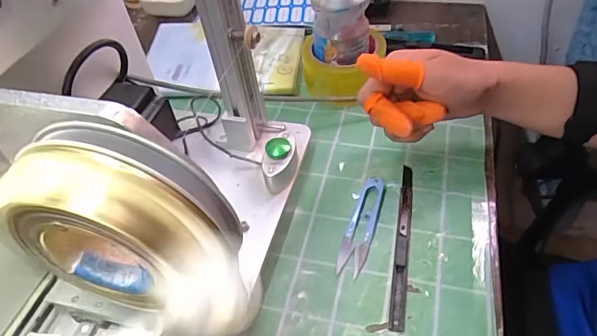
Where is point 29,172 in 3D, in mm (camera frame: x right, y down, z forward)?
(-122, 2, 208)

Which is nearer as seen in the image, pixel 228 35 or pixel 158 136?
pixel 158 136

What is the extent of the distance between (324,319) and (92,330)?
17.2cm

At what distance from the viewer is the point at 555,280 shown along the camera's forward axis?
448 millimetres

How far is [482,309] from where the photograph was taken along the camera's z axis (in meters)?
0.344

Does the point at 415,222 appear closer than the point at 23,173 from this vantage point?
No

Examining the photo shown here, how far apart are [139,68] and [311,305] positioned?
29.4cm

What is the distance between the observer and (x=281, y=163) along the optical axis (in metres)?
0.405

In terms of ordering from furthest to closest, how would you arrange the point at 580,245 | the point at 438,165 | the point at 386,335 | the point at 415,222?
the point at 580,245, the point at 438,165, the point at 415,222, the point at 386,335

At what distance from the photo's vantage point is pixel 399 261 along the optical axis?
0.372m

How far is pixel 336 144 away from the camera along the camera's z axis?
0.471 meters

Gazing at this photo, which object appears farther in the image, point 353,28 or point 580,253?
point 580,253

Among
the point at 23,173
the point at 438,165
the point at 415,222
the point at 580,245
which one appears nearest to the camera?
the point at 23,173

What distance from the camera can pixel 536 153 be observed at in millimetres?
424

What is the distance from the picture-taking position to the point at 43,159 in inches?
8.14

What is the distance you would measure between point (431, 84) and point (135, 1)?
0.544 metres

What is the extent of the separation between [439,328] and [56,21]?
35.4cm

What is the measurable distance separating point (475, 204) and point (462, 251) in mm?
52

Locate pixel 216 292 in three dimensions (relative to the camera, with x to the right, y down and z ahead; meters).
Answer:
(-0.040, 0.061, 0.223)

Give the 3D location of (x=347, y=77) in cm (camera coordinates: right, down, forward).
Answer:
(5.5, -10.1, 49.4)

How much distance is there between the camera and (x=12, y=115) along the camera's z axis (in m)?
0.233

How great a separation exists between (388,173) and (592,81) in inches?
7.83

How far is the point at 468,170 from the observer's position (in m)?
0.437
